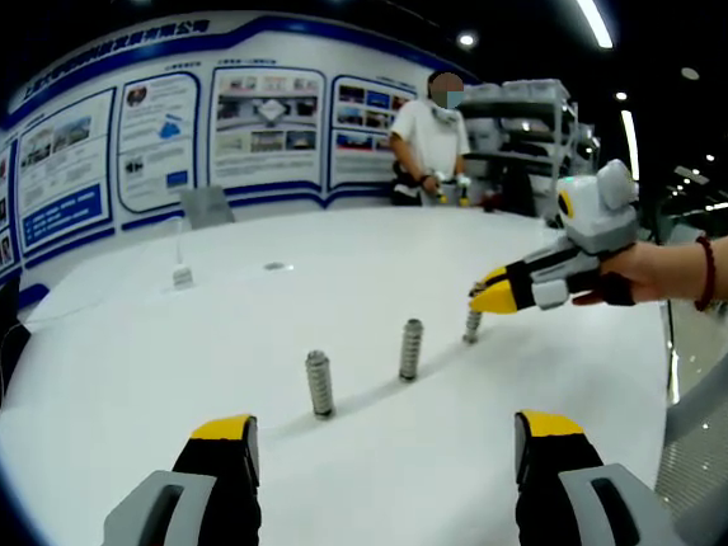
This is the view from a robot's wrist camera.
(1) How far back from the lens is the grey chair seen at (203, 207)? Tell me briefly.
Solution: I'd estimate 3.9 ft.
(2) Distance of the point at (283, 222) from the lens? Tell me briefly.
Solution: The depth is 2.9 ft.
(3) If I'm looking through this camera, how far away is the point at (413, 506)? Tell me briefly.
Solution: Close to 0.4 ft.
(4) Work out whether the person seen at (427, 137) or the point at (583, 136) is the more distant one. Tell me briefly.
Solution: It's the point at (583, 136).
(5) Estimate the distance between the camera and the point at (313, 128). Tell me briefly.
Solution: Depth: 6.6 ft.
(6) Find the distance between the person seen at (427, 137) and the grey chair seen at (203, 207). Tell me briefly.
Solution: About 4.3 ft apart.
